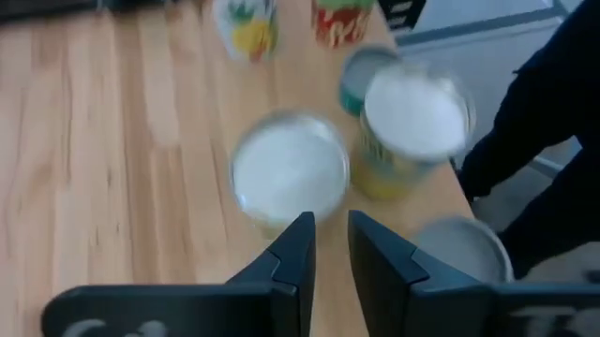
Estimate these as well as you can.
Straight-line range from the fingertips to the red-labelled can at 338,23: 24.7 centimeters.
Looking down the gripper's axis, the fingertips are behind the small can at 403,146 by 7.5 centimeters.
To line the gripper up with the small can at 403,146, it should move 4.8 centimeters to the right and 0.9 centimeters up.
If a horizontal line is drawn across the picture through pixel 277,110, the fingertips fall below it.
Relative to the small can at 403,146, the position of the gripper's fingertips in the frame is lower.
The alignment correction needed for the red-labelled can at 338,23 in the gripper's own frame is 2.4 centimeters to the right and 9.0 centimeters up.
